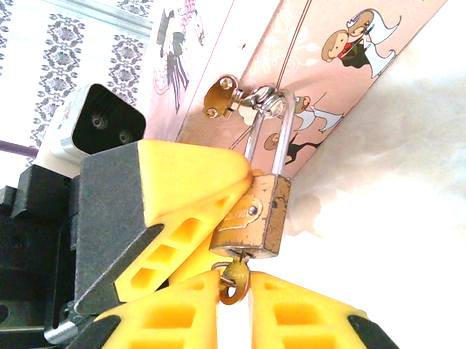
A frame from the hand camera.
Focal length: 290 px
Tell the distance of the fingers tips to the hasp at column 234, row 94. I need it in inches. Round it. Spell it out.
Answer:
Three inches.
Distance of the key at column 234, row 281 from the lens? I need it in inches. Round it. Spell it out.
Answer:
Four inches.
